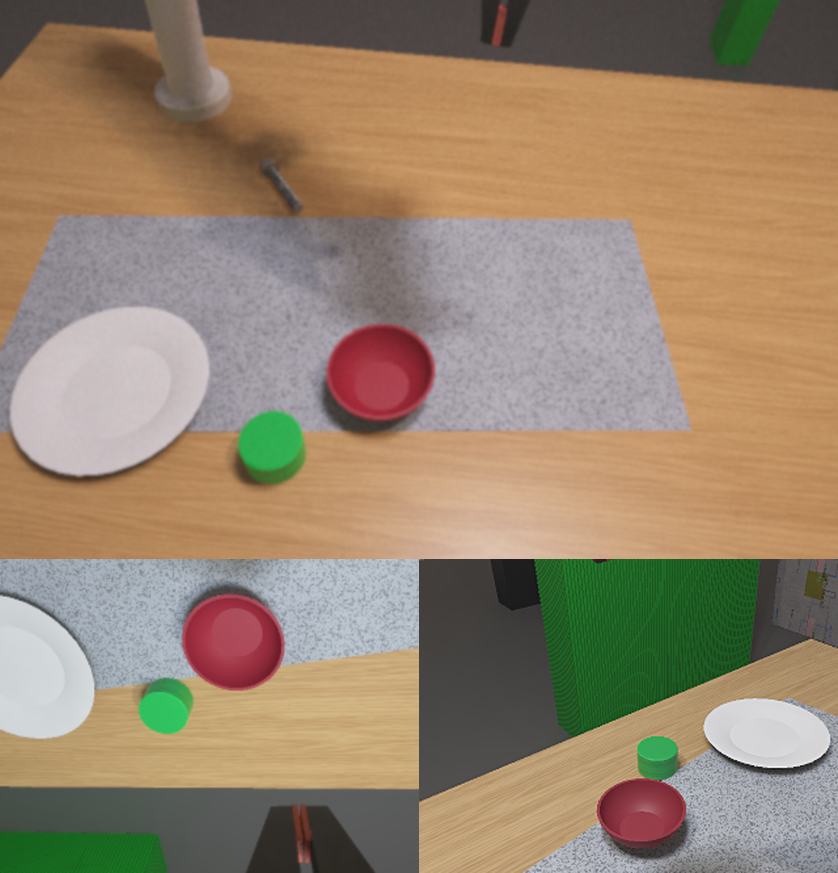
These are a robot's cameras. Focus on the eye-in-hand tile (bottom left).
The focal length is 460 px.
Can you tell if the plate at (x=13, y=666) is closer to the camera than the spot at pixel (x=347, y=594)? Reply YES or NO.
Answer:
NO
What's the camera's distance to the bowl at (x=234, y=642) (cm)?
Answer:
44.3 cm
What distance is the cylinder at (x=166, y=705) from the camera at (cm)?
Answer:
46.2 cm
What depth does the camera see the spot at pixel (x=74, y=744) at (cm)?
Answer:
55.2 cm
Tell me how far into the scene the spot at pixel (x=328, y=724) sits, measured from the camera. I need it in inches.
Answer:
18.9 in
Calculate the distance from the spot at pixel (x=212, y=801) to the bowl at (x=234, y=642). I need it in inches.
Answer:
44.5 in
